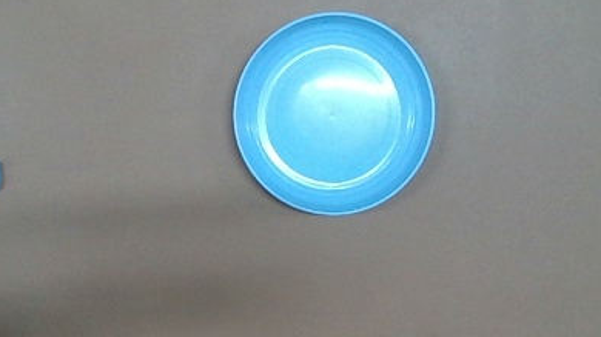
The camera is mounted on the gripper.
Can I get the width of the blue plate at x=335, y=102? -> Approximately 0.196 metres
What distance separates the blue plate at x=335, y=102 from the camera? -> Approximately 0.603 metres
